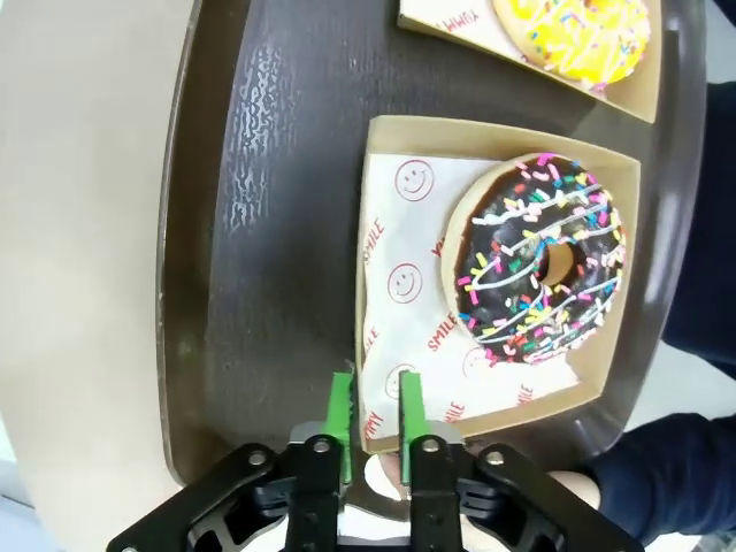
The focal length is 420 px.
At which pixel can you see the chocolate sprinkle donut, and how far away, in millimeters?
[537,263], 155 millimeters

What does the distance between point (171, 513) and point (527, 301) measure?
0.142m

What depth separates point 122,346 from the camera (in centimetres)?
37.1

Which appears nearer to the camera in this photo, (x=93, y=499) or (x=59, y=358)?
(x=59, y=358)

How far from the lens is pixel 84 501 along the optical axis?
0.409 metres

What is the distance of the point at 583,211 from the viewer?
0.156 metres

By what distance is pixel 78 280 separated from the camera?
343 millimetres

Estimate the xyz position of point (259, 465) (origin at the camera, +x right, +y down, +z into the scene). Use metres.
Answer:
(-0.026, 0.043, 0.092)

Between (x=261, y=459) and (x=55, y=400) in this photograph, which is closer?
(x=261, y=459)

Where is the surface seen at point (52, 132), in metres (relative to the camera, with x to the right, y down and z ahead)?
(-0.304, -0.148, 0.299)

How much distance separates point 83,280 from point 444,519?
1.326ft

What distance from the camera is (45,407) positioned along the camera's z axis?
1.203 feet

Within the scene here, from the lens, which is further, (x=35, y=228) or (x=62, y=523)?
(x=62, y=523)

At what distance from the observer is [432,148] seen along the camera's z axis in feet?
0.529

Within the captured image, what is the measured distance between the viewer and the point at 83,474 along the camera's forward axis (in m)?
0.398

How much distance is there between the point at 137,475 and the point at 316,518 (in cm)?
46.5

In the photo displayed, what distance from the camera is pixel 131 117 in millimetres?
316

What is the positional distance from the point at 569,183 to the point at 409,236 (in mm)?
70
